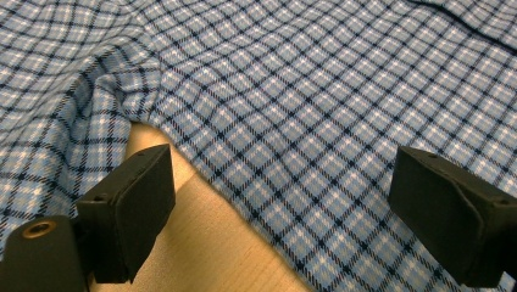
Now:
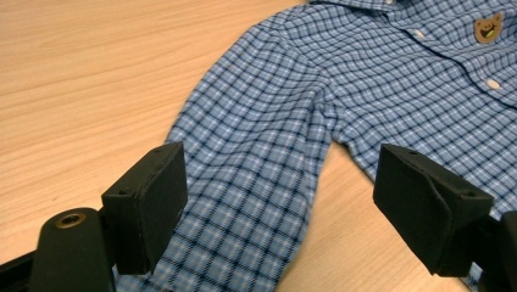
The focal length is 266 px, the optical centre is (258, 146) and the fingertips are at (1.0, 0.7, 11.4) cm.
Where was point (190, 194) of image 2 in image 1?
out of view
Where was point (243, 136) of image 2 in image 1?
out of view
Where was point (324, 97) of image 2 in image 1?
[130, 60]
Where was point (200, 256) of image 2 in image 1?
out of view
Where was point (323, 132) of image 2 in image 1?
[108, 122]
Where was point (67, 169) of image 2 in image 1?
out of view
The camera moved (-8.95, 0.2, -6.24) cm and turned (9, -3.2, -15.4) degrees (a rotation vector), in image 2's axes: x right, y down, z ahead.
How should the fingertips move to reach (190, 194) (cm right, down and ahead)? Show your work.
In image 1: out of view, so can't triangulate
Estimated depth ≈ 13.8 cm
Right of the camera = (x - centre x) * depth / focal length = (190 - 258) * 13.8 / 266 = -3.5 cm
Down from the camera = (y - centre y) * depth / focal length = (194 - 146) * 13.8 / 266 = 2.5 cm
From the fingertips = (right, down, depth) - fingertips = (-3.5, 2.5, 13.8) - (1.0, 0.7, 11.4) = (-4.5, 1.8, 2.4) cm
Between the fingers? no
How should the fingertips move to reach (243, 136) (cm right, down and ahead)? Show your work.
In image 1: out of view, so can't triangulate
Estimated depth ≈ 16.6 cm
Right of the camera = (x - centre x) * depth / focal length = (243 - 258) * 16.6 / 266 = -0.9 cm
Down from the camera = (y - centre y) * depth / focal length = (136 - 146) * 16.6 / 266 = -0.6 cm
From the fingertips = (right, down, depth) - fingertips = (-0.9, -0.6, 16.6) - (1.0, 0.7, 11.4) = (-1.9, -1.3, 5.2) cm
Between the fingers? no
